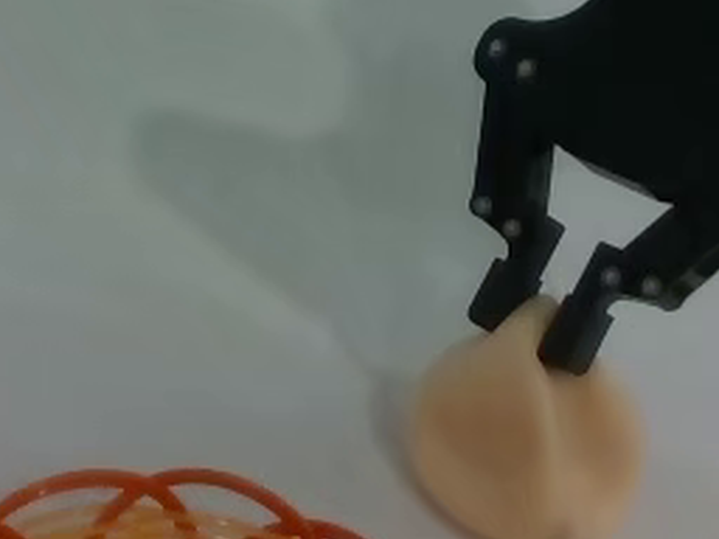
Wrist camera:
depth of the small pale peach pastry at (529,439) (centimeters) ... 43.8
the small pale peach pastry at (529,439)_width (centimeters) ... 5.9
